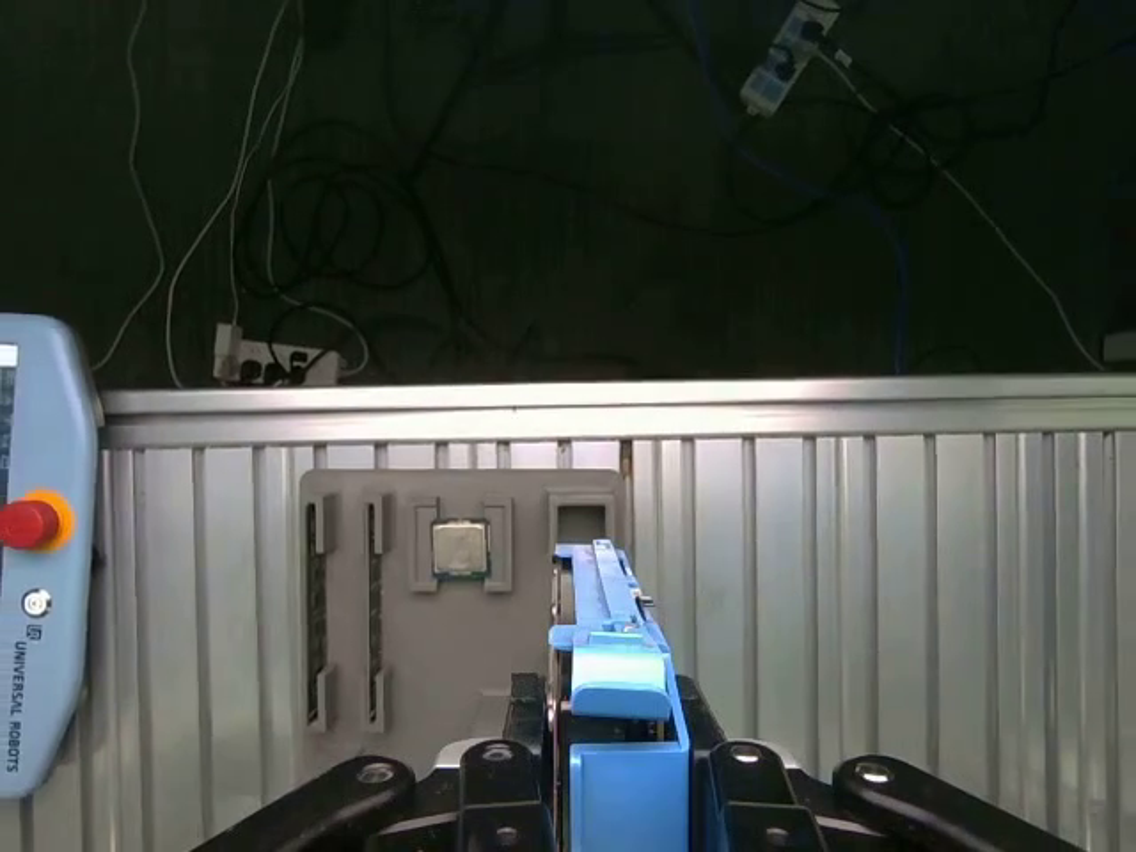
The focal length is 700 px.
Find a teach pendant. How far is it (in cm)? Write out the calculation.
Pixel: (36, 588)
Edges: (50, 318), (50, 769)
Span in pixels = 769 - 318 = 451 px
Actual span ≈ 27.6 cm
Depth = focal length * actual span / span in pixels = 700 * 27.6 / 451 = 42.8 cm
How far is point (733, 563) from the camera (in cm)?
45.5
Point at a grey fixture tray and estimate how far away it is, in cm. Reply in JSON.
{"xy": [464, 588], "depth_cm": 44.3}
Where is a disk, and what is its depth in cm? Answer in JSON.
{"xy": [613, 666], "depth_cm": 13.4}
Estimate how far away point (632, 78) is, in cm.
126.3
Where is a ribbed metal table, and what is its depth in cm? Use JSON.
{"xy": [888, 568], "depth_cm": 45.5}
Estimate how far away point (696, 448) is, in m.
0.45
